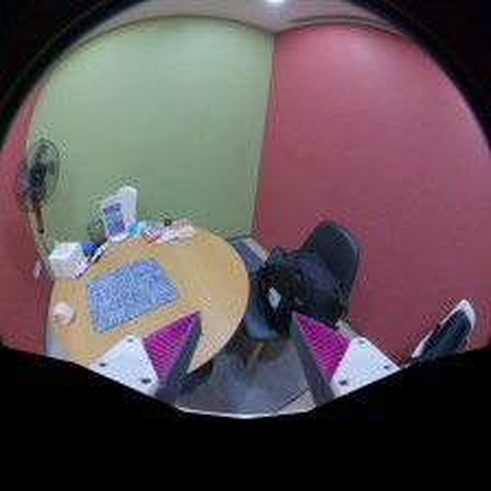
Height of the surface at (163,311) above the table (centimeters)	0.0
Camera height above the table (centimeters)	44.2
